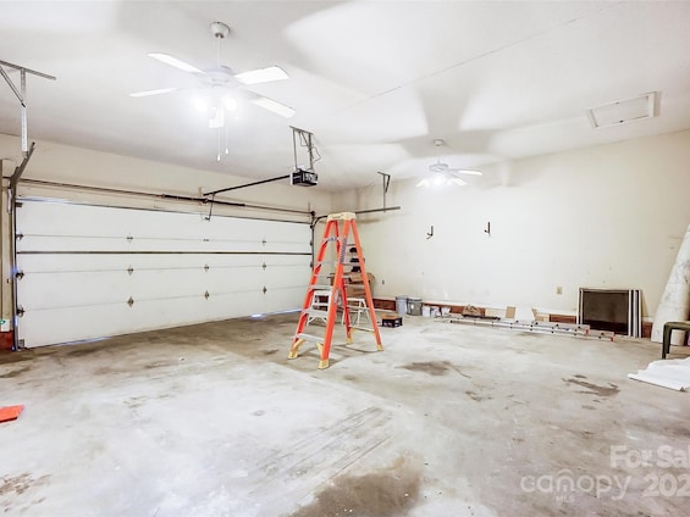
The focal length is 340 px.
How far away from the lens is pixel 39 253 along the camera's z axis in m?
5.04

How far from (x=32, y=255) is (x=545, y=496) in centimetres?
656

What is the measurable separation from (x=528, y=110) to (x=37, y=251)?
700 cm

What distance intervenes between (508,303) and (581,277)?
126 cm

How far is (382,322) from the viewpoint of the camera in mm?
6295

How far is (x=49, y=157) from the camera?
17.0 feet

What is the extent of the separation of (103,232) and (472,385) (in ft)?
19.5

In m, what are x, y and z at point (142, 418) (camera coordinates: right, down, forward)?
(-1.56, 1.24, 2.65)

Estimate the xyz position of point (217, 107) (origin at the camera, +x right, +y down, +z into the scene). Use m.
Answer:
(-1.20, -1.42, 3.23)

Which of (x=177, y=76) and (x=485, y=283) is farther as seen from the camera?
(x=485, y=283)

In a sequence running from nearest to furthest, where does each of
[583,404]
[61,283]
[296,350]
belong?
1. [583,404]
2. [296,350]
3. [61,283]

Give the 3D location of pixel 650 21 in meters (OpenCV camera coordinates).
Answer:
(2.29, -1.78, 2.57)

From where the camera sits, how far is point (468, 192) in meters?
6.98

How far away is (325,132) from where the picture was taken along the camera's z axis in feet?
15.9

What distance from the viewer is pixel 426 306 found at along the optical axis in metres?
7.36

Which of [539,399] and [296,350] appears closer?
[539,399]

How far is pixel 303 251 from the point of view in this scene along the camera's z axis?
8838mm

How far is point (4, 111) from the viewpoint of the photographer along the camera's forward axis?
4095mm

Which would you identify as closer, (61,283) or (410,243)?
(61,283)

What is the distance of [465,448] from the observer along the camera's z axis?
2164 millimetres

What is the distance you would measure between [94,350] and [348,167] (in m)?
5.11

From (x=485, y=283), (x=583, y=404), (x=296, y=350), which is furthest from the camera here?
(x=485, y=283)

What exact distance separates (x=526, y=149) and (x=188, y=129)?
17.4 feet
